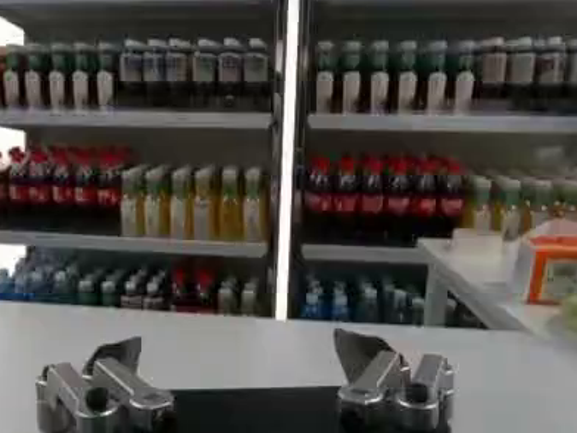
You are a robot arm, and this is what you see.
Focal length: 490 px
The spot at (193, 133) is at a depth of 141 cm.
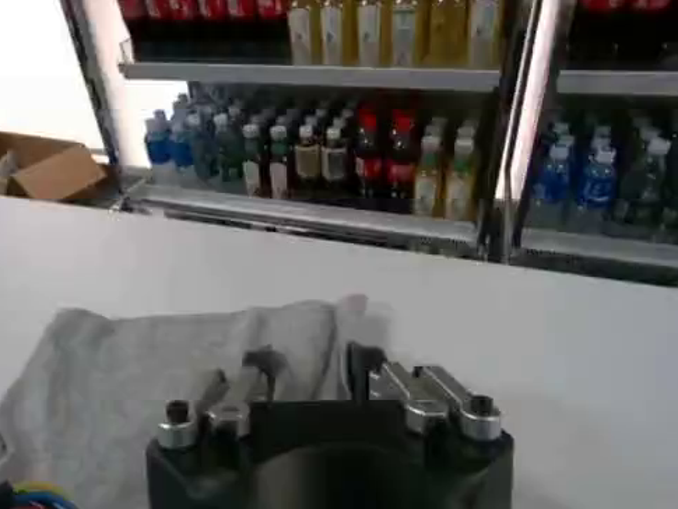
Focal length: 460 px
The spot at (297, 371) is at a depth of 22 cm.
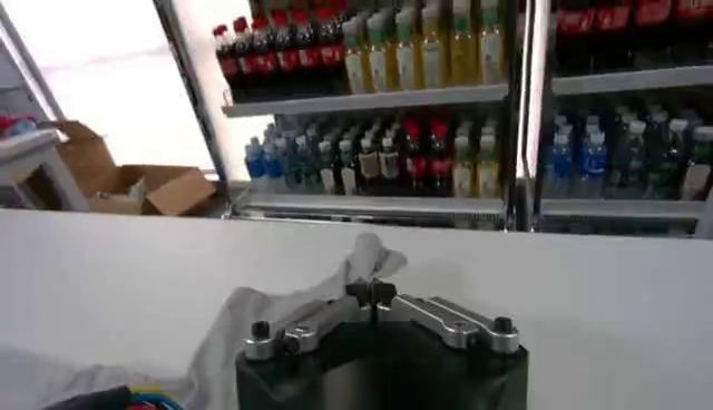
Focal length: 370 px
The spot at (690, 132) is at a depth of 86 cm.
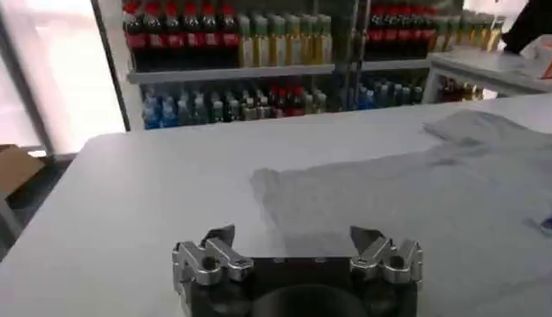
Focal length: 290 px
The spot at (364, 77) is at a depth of 157 cm.
